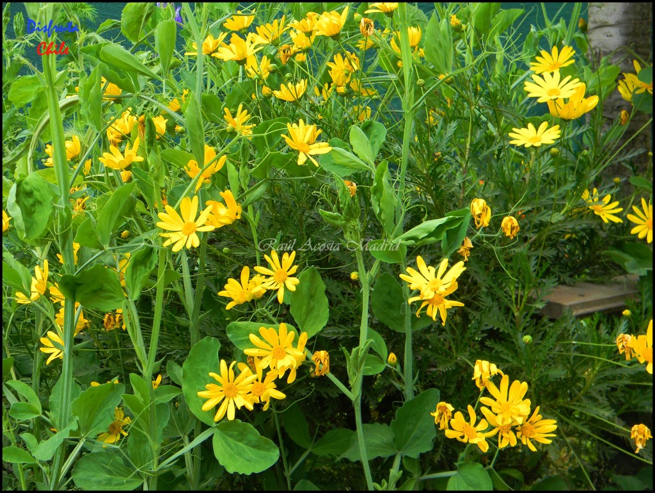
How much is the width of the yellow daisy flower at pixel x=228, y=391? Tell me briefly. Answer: It's about 4.7 cm across.
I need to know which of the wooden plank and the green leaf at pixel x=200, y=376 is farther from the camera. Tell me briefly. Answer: That's the wooden plank.
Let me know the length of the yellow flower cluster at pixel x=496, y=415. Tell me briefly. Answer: Looks like 10.4 cm.
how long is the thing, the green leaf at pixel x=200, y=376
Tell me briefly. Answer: close to 6.9 cm
